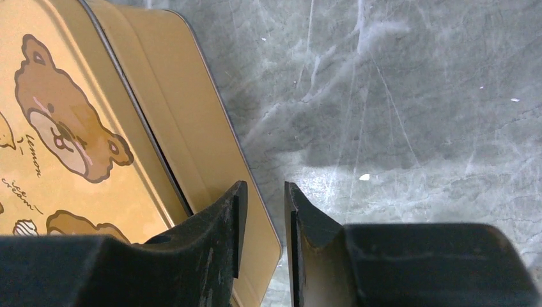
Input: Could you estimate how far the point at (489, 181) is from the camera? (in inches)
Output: 5.4
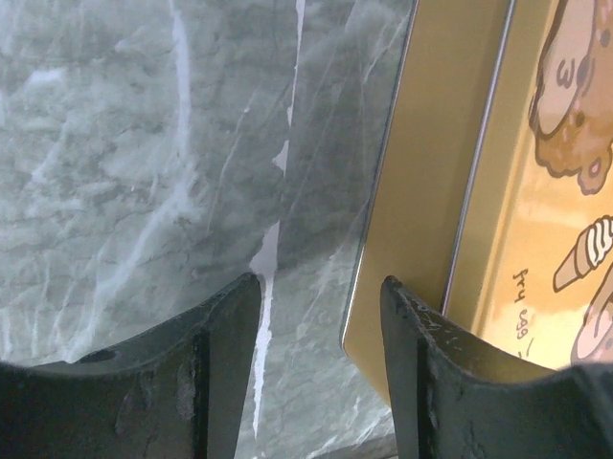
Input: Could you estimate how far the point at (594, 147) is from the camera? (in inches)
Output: 4.6
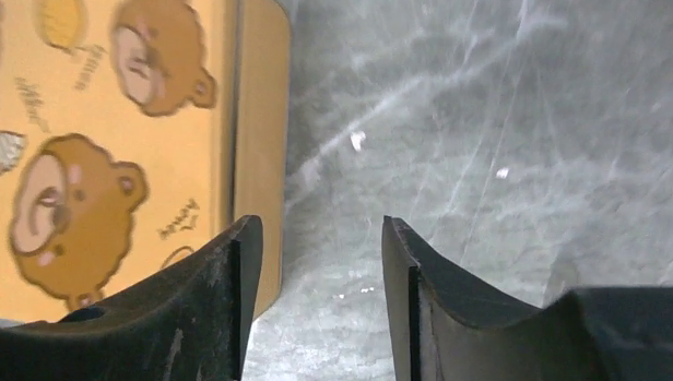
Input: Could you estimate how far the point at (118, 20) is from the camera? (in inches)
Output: 8.4
